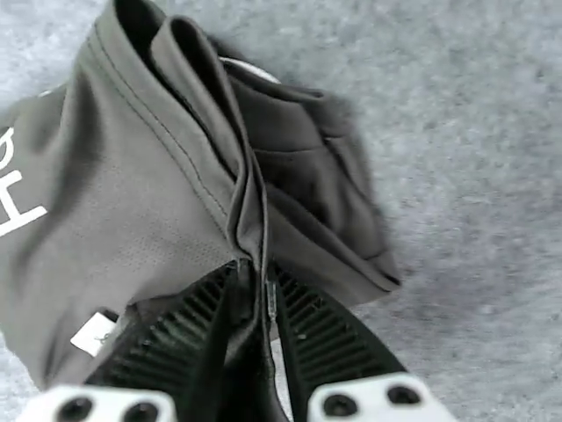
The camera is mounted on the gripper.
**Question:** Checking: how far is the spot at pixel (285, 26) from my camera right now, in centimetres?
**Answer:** Roughly 17.4 centimetres from the viewpoint.

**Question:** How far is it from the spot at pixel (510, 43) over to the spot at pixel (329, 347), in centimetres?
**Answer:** I'd say 16.0 centimetres.

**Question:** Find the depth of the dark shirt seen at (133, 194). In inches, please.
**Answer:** I'd say 7.0 inches.

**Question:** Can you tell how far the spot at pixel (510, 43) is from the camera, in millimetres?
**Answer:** Close to 173 millimetres.

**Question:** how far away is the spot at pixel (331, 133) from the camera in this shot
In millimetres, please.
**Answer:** 184 millimetres from the camera.

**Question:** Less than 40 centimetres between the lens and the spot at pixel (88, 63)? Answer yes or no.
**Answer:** Yes.

